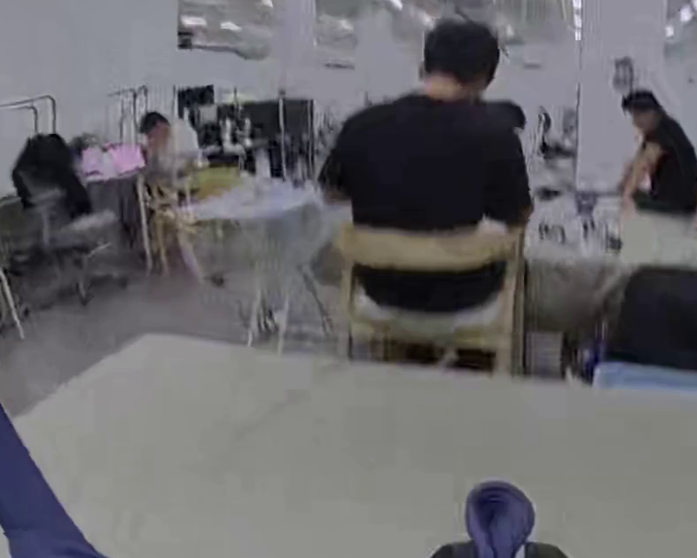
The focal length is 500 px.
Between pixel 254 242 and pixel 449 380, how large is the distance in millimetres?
1352

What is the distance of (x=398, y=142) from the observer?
3.948ft

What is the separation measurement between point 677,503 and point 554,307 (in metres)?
1.29

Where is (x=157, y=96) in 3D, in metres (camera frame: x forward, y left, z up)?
(5.320, 2.231, 2.011)

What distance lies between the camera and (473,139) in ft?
3.80

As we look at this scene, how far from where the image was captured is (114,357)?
1242mm

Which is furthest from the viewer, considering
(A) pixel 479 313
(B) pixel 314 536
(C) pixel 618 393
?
(A) pixel 479 313

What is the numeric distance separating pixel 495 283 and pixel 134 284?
2858 mm

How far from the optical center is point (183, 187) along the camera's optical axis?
327.7cm

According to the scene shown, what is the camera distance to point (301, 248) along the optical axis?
6.988 feet

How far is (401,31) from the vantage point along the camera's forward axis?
7647mm

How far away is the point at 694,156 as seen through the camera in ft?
8.08

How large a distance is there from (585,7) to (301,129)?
163.40 inches

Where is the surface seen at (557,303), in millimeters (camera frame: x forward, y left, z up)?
(1788, -786, -88)

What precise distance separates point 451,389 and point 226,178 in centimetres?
291.4

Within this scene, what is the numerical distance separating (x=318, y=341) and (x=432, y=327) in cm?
102.3

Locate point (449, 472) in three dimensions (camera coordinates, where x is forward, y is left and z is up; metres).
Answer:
(0.734, -0.147, -0.301)

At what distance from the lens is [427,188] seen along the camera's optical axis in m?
1.21

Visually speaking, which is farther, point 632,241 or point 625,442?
point 632,241

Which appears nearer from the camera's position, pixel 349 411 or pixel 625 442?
pixel 625 442

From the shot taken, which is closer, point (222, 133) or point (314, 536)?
point (314, 536)

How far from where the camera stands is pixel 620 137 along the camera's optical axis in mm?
5425

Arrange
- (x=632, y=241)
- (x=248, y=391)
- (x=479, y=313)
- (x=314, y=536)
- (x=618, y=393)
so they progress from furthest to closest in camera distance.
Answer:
(x=632, y=241)
(x=479, y=313)
(x=248, y=391)
(x=618, y=393)
(x=314, y=536)
